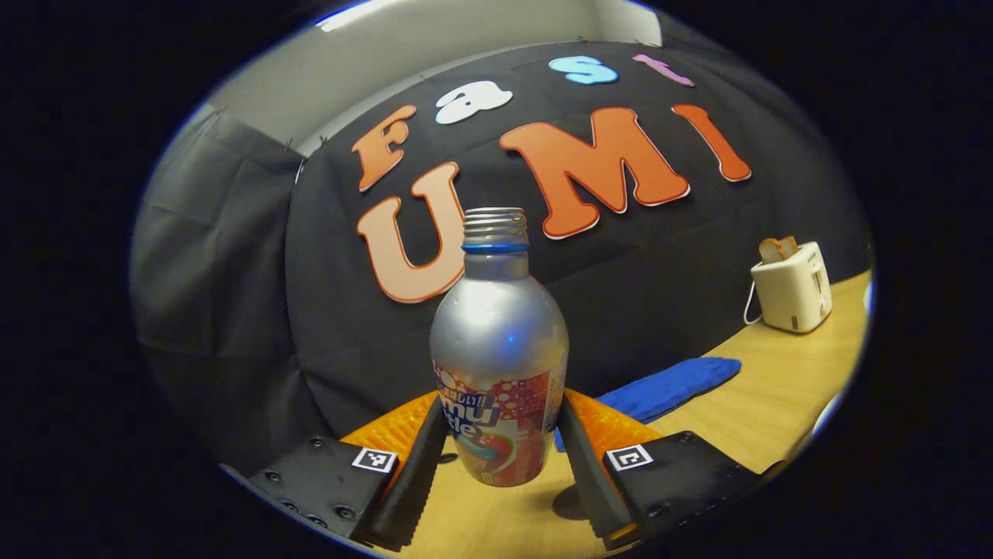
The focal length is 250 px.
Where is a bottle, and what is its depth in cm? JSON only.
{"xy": [498, 327], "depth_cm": 8.8}
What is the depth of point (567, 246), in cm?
44.1
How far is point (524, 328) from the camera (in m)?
0.089
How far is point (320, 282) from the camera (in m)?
0.524
